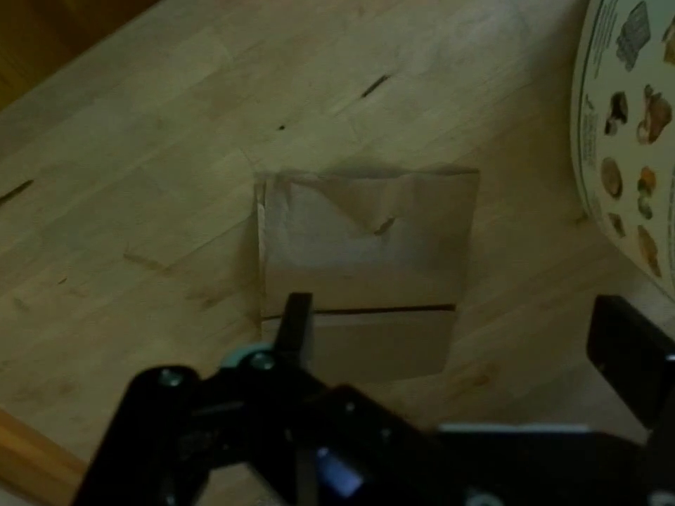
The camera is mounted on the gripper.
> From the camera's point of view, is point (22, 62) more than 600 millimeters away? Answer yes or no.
yes
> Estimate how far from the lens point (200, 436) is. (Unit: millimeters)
110
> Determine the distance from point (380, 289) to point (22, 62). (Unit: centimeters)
105.9
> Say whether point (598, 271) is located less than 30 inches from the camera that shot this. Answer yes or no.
yes
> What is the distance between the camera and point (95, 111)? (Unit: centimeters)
31.6
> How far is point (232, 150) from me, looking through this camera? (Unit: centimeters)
34.3
